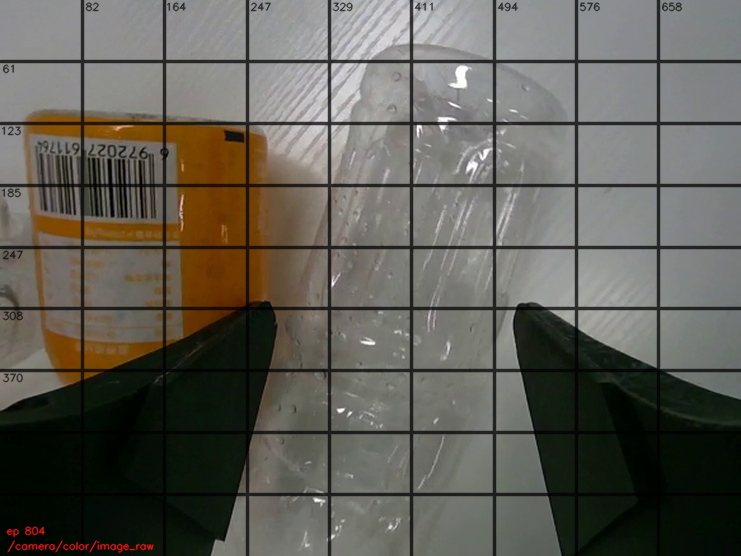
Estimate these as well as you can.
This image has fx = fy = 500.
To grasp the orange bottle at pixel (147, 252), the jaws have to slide left.
